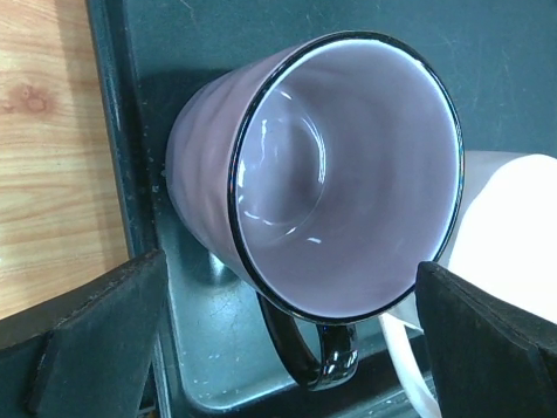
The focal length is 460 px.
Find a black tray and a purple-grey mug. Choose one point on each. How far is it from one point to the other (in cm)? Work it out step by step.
Black tray: pixel (520, 20), depth ≈ 28.4 cm
Purple-grey mug: pixel (314, 163), depth ≈ 21.8 cm
Difference in the image plane ≈ 16.5 cm
Depth difference = 28.4 - 21.8 = 6.6 cm
Distance = √(difference in the image plane² + depth difference²) = √(16.5² + 6.6²) = 17.8 cm
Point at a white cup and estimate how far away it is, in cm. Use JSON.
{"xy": [516, 245], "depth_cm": 17.7}
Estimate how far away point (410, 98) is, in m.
0.156
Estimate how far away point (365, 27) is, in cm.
23.0
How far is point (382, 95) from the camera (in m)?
0.164
